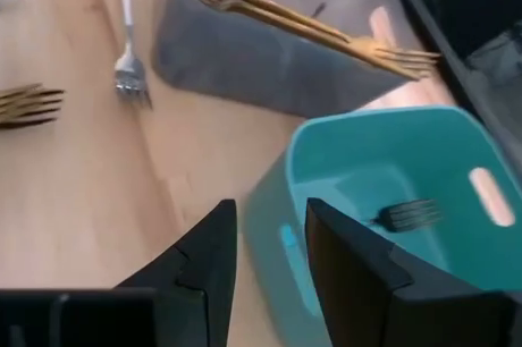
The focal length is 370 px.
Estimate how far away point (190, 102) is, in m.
0.274
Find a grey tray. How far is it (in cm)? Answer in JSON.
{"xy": [254, 61], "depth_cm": 25.4}
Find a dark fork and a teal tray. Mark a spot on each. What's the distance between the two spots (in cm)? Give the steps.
Dark fork: pixel (407, 213), depth ≈ 31.0 cm
Teal tray: pixel (334, 171), depth ≈ 29.6 cm
Offset in the image plane ≈ 7.6 cm
Depth offset = 31.0 - 29.6 = 1.4 cm
Total distance = √(offset in the image plane² + depth offset²) = √(7.6² + 1.4²) = 7.7 cm
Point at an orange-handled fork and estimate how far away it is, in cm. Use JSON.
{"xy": [128, 61], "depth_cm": 26.2}
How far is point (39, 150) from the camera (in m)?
0.212
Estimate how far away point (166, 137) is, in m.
0.252
